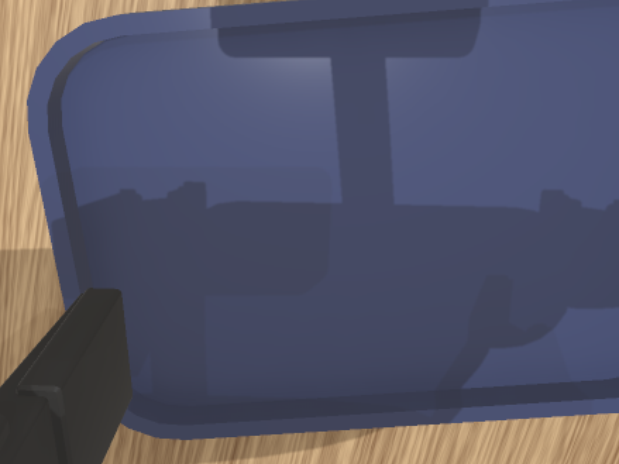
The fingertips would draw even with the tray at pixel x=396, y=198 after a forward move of 75 millimeters.
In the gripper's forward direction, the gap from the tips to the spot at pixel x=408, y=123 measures 77 millimeters.
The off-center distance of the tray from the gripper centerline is 8 millimeters right.
